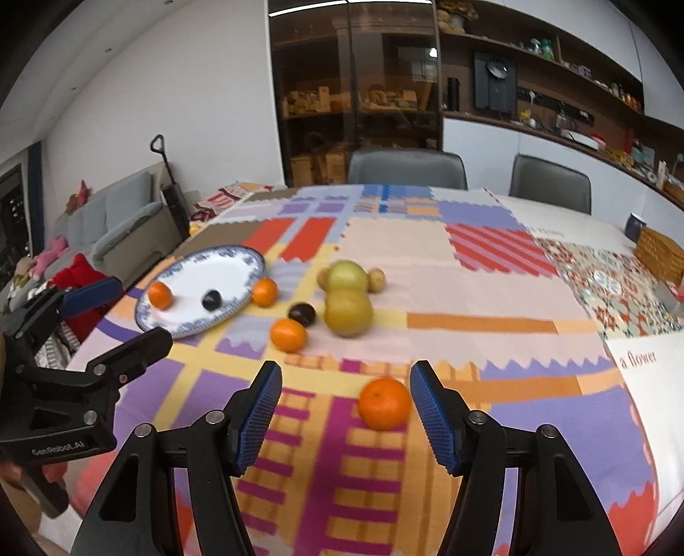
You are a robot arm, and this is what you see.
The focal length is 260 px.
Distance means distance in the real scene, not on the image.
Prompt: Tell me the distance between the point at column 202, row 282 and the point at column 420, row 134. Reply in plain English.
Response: Measured point to point, the point at column 202, row 282 and the point at column 420, row 134 are 128.7 cm apart.

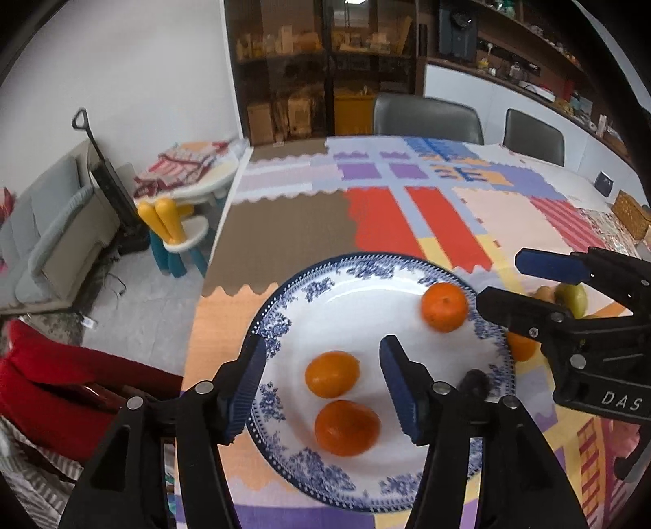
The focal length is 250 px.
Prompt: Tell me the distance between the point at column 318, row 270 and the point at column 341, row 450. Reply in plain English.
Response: Measured point to point, the point at column 318, row 270 and the point at column 341, row 450 are 15.2 cm apart.

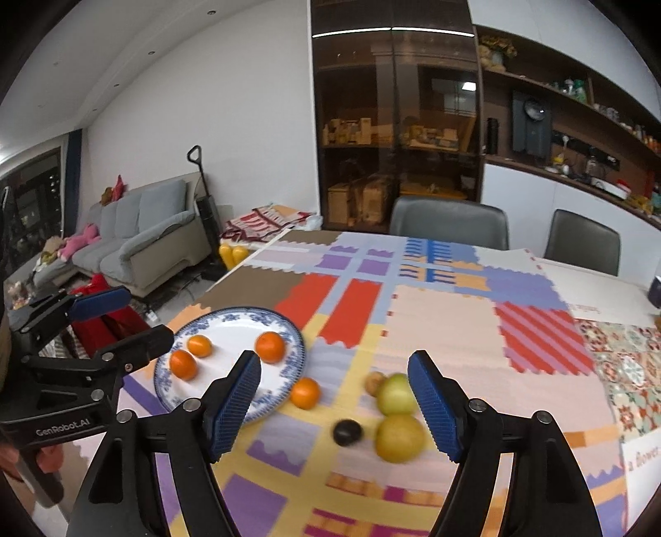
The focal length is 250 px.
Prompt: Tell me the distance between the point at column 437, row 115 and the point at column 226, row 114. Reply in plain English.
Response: Measured point to point, the point at column 437, row 115 and the point at column 226, row 114 are 149.7 cm apart.

